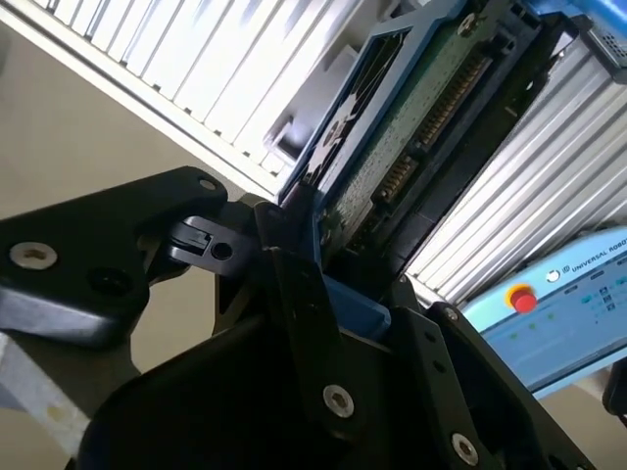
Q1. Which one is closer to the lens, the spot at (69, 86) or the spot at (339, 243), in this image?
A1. the spot at (339, 243)

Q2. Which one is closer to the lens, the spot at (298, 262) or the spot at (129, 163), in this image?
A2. the spot at (298, 262)

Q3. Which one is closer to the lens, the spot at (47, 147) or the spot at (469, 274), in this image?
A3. the spot at (469, 274)

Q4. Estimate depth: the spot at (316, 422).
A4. 6.1 cm

